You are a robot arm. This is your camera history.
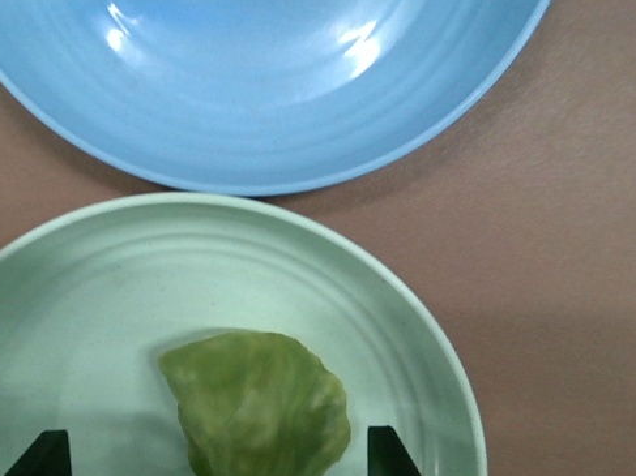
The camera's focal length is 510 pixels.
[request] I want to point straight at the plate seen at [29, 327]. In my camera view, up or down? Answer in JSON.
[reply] {"result": "up"}
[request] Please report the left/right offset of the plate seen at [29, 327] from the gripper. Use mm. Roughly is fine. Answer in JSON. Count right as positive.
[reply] {"right_mm": -68}
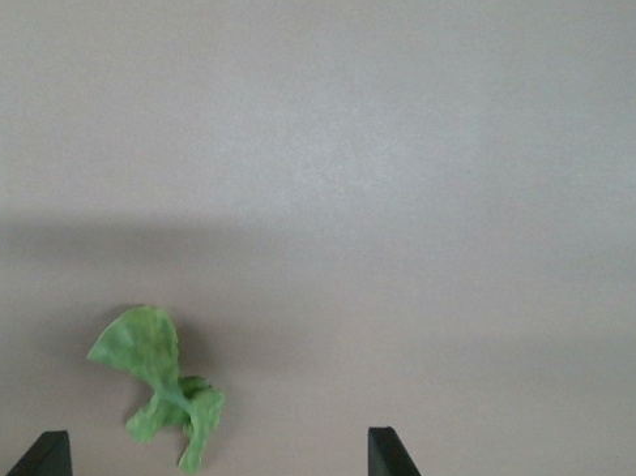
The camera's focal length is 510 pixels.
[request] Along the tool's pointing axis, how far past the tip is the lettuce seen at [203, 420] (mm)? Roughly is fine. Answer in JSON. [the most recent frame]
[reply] {"result_mm": 185}
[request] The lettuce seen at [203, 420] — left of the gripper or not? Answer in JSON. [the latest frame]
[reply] {"result": true}
